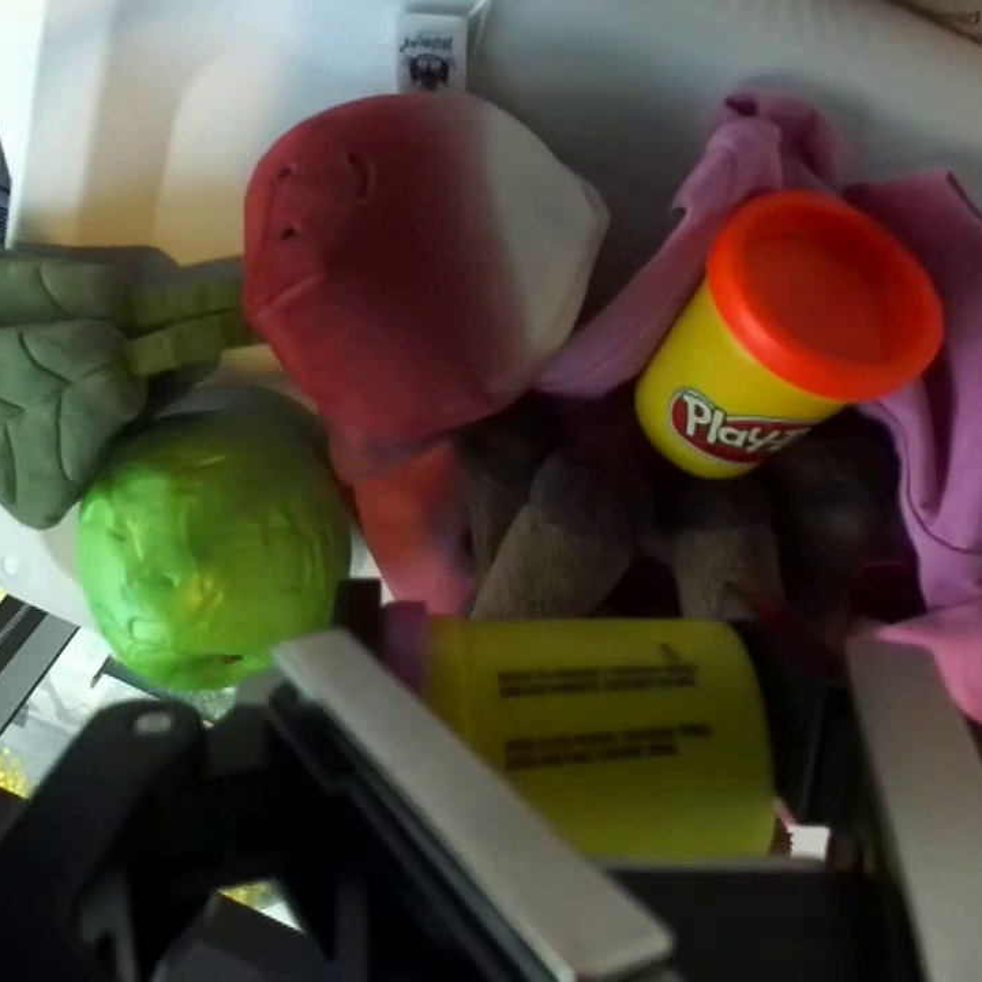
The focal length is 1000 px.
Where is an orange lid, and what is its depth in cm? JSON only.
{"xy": [823, 293], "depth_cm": 21.0}
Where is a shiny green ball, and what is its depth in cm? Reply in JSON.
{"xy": [217, 547], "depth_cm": 25.7}
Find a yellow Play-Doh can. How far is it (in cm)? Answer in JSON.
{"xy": [599, 737], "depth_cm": 13.1}
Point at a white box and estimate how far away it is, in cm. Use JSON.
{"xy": [668, 122], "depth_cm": 23.0}
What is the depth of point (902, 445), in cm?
23.5
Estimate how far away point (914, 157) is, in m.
0.222
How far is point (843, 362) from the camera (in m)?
0.202
